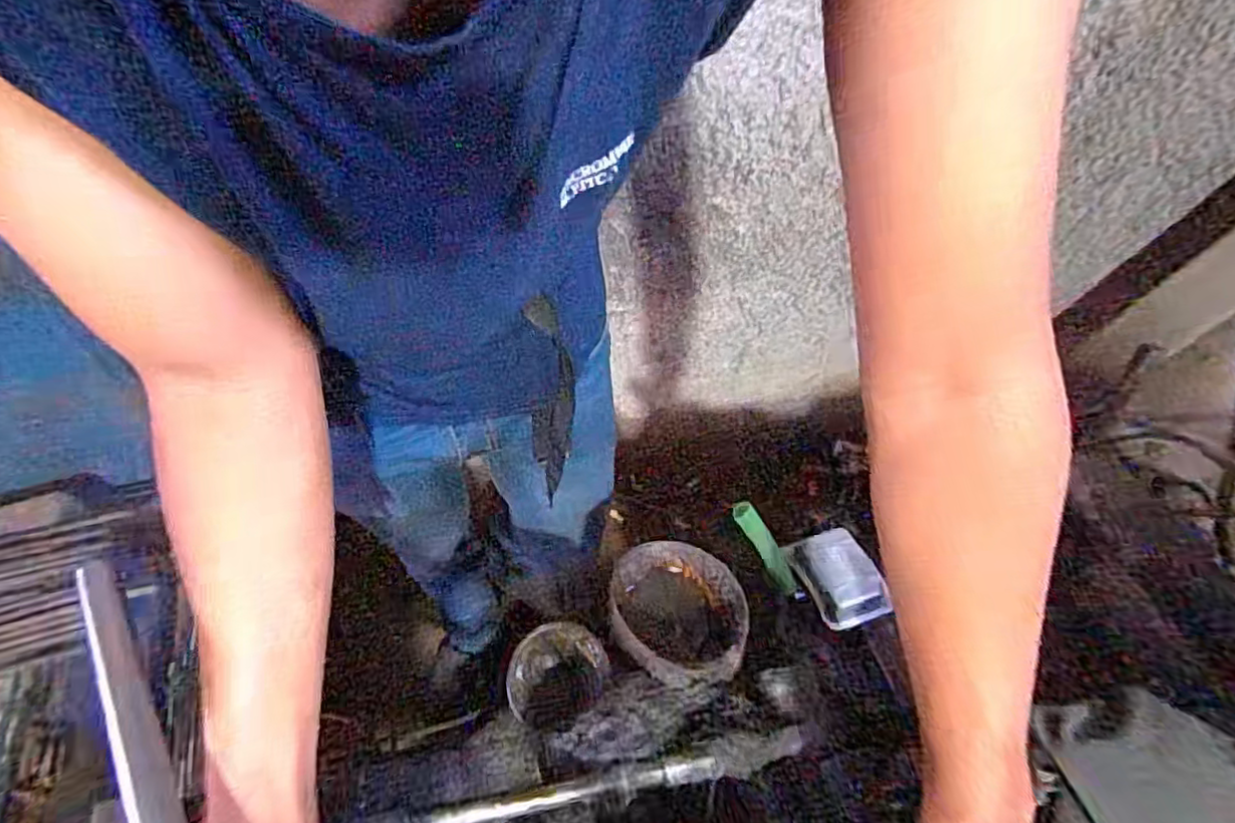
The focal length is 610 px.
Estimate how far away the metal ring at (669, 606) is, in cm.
54.8
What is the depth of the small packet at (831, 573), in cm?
56.7
